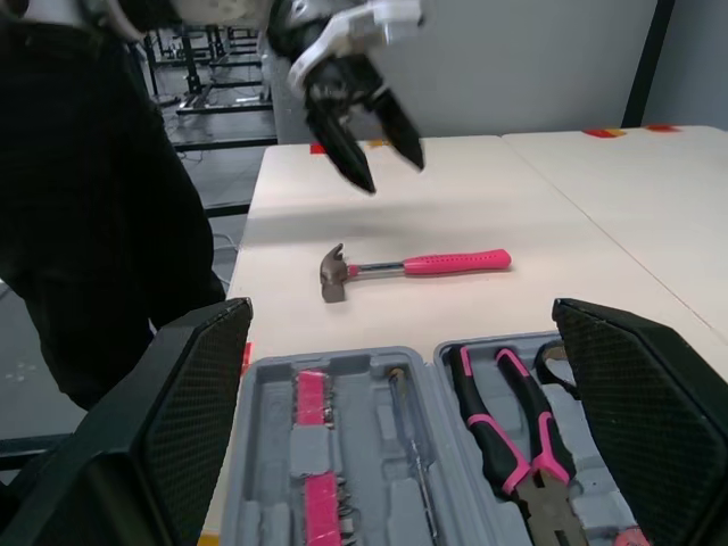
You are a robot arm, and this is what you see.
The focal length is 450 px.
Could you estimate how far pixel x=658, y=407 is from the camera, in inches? 2.7 in
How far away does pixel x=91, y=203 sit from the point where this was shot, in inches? 22.1 in
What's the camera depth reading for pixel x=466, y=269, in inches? 16.0 in
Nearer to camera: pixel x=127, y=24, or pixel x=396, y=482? pixel x=396, y=482
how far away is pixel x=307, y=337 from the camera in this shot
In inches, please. 13.6 in
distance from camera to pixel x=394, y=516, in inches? 8.5 in
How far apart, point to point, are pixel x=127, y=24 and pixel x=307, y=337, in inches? 10.7 in
